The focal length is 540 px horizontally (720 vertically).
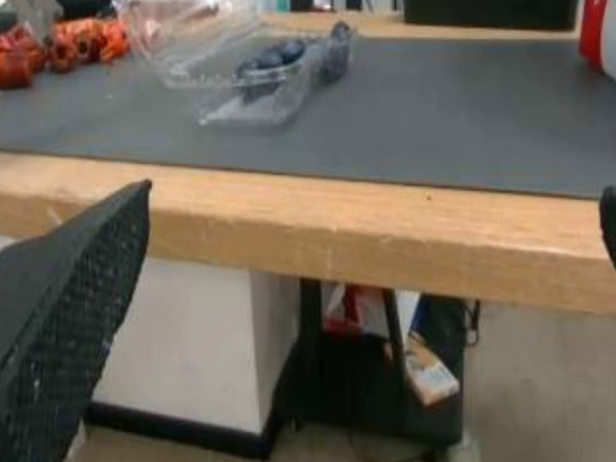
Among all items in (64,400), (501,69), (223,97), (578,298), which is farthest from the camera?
(501,69)

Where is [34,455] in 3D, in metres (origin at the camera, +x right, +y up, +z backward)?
(-0.038, -0.024, -0.079)

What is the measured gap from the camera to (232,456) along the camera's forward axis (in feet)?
4.142

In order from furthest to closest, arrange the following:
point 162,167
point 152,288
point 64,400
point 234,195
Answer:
1. point 152,288
2. point 162,167
3. point 234,195
4. point 64,400

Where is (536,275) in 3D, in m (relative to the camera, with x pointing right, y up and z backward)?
(0.100, -0.014, -0.233)

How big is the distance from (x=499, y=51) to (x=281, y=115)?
12.17 inches

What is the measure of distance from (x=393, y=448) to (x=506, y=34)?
2.636 ft

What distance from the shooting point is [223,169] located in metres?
0.322

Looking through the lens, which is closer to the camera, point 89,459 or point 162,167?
point 162,167

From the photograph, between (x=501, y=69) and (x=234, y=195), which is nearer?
(x=234, y=195)

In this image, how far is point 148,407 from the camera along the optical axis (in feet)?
4.294

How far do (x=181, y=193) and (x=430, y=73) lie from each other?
0.286 m

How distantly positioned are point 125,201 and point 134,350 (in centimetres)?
123.7

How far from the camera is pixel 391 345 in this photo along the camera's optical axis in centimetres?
133.1

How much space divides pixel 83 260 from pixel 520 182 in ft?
0.811

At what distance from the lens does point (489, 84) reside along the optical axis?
17.91 inches

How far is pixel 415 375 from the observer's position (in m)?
1.264

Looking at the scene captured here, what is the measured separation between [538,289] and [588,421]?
4.043 feet

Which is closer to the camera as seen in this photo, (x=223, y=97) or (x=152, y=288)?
(x=223, y=97)

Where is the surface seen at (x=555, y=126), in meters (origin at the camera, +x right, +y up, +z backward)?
(0.169, 0.053, -0.357)

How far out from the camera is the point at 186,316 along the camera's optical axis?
120.0 cm

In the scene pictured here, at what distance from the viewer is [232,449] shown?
1.261 m

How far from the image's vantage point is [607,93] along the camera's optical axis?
41.9 centimetres
